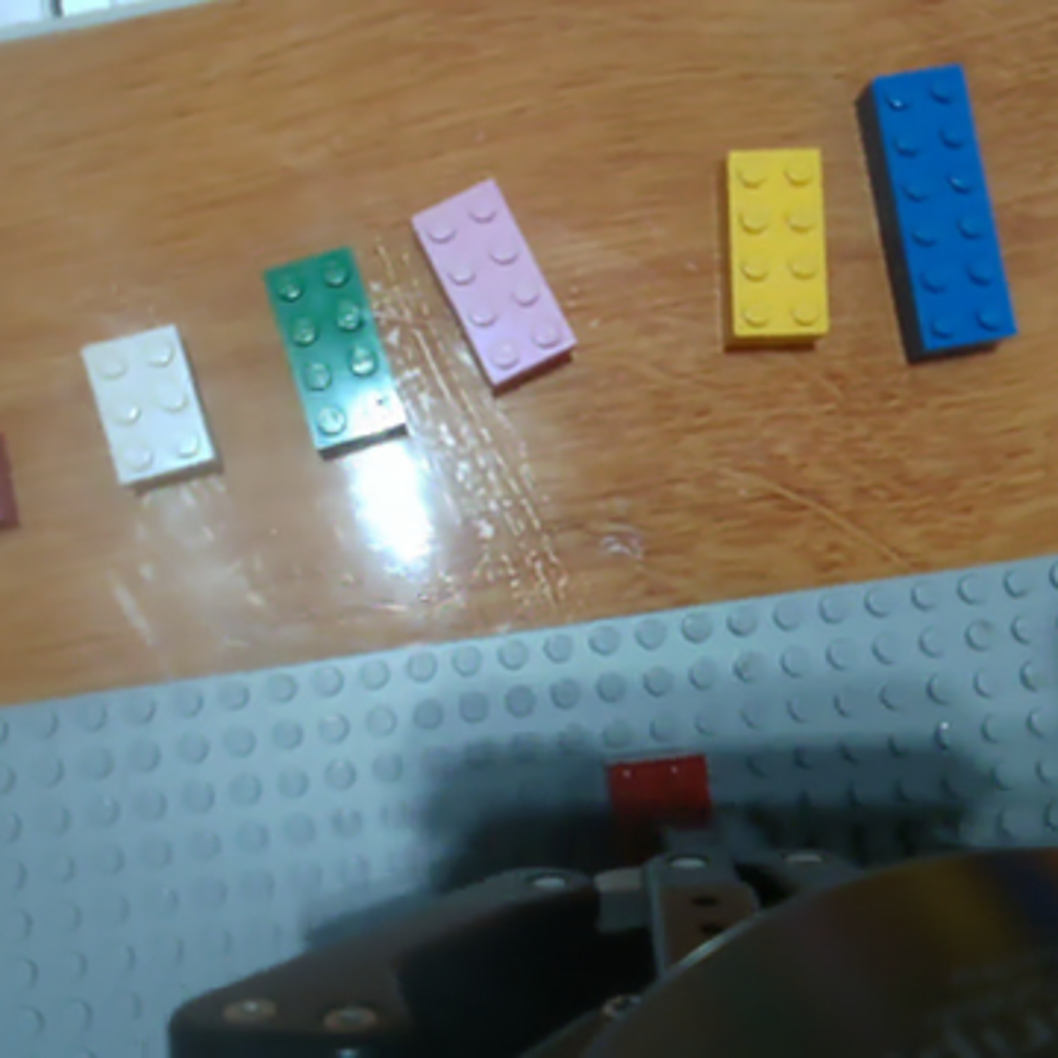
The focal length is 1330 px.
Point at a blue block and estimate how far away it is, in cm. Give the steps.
Pixel: (927, 163)
Endpoints: (909, 74), (964, 348)
Span in pixels = sqrt((964 - 909)^2 + (348 - 74)^2) = 279 px
Real span: about 4.9 cm
Depth = focal length * real span / span in pixels = 1330 * 4.9 / 279 = 23.4 cm
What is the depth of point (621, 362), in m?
0.235
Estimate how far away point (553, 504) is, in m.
0.232
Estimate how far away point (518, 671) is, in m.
0.228
